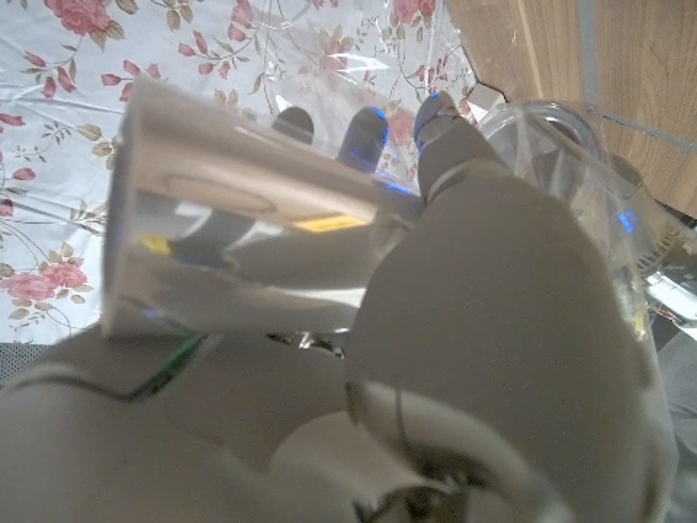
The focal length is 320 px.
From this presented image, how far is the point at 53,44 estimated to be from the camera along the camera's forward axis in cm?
37.6

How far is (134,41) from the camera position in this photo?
0.416 m

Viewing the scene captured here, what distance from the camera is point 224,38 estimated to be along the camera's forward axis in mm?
466

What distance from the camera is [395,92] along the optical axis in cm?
63.9

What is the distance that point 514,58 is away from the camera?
1.914 ft

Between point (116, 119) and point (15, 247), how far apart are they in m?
0.227

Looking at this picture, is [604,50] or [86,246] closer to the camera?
[604,50]

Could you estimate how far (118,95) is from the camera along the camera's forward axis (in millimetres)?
434

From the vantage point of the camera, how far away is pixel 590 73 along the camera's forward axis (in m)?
0.487

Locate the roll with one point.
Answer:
(243, 231)

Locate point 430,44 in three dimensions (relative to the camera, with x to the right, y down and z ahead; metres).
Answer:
(0.155, -0.378, 0.622)

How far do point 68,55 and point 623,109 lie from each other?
758 mm

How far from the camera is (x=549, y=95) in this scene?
601mm

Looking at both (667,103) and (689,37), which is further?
(667,103)

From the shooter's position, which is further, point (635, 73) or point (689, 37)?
point (635, 73)

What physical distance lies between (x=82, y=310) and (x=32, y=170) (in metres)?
0.237

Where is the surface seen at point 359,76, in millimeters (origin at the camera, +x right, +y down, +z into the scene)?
(19, -303, 584)

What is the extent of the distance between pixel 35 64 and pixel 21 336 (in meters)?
0.404
